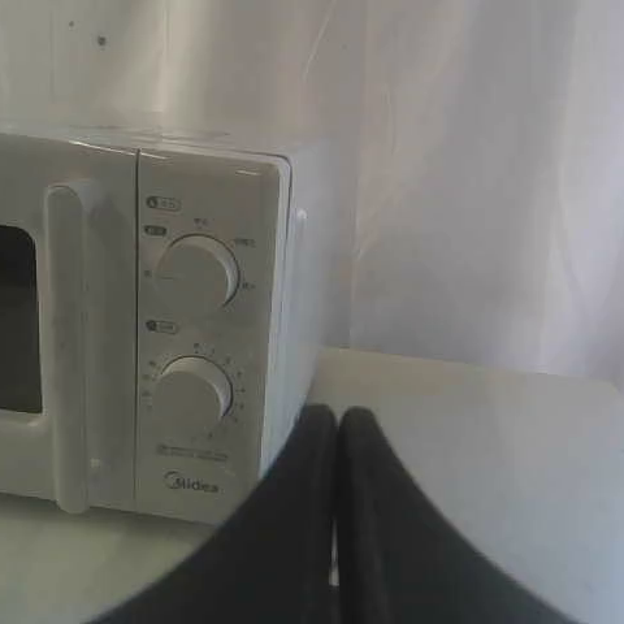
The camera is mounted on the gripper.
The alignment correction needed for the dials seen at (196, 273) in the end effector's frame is 2.9 inches left and 1.8 inches down.
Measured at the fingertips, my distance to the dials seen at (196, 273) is 9.7 inches.
